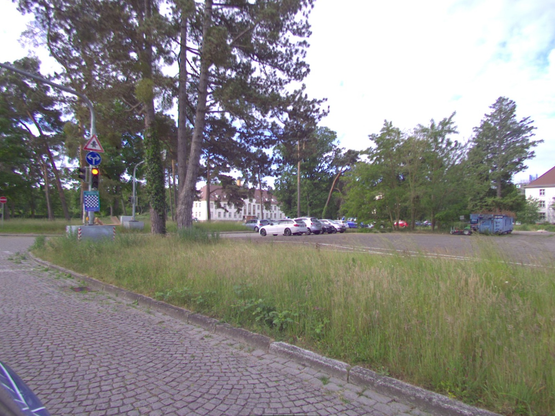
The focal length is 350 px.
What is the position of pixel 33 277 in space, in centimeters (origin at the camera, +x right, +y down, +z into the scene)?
(-637, 176, 921)

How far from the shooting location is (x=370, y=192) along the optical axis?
97.5ft

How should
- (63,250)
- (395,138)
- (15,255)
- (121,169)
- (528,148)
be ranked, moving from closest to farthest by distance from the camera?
(63,250) → (15,255) → (395,138) → (121,169) → (528,148)

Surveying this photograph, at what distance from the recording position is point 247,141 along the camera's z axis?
896 inches

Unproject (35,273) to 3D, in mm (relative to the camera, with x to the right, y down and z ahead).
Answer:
(-6869, 1801, 10014)

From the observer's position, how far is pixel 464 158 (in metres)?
30.4

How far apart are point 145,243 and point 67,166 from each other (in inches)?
954

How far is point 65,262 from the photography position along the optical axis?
1045 cm

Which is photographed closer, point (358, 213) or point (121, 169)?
point (358, 213)

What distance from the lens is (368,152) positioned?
3298 centimetres

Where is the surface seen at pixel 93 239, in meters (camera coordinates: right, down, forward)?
(-6.20, 1.02, 11.80)

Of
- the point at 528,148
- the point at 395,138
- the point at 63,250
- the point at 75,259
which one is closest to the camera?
the point at 75,259

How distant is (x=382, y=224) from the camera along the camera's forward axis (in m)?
31.7

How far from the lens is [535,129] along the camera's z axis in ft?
245

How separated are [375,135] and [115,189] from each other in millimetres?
32752

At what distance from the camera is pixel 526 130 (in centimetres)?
7647

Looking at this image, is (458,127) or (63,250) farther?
(458,127)

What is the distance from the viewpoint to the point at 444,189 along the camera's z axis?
27171 mm

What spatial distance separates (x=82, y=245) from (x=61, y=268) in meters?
1.06

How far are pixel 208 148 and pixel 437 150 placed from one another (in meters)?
20.6

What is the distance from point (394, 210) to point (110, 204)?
3346 cm

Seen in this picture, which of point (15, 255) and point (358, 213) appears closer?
point (15, 255)

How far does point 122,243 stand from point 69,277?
13.8 ft
